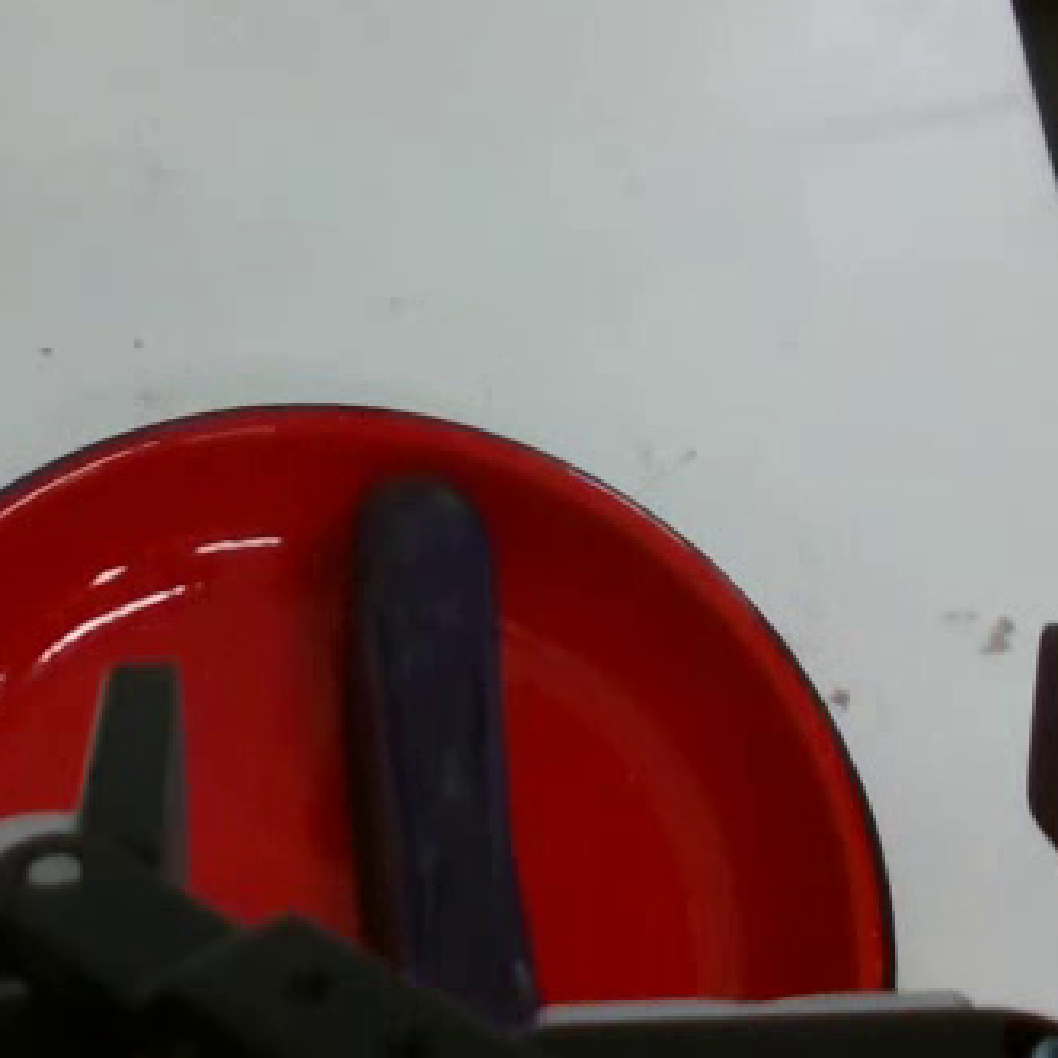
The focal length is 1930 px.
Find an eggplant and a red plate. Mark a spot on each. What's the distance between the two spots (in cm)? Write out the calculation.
Eggplant: at (436, 717), depth ≈ 42.8 cm
Red plate: at (707, 762), depth ≈ 45.1 cm
Gap across the image ≈ 6.6 cm
Depth gap = 45.1 - 42.8 = 2.3 cm
Distance = sqrt(gap across the image^2 + depth gap^2) = sqrt(6.6^2 + 2.3^2) = 7.0 cm
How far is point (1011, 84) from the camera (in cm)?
61.2
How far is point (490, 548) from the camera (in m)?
0.463
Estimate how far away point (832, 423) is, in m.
0.528
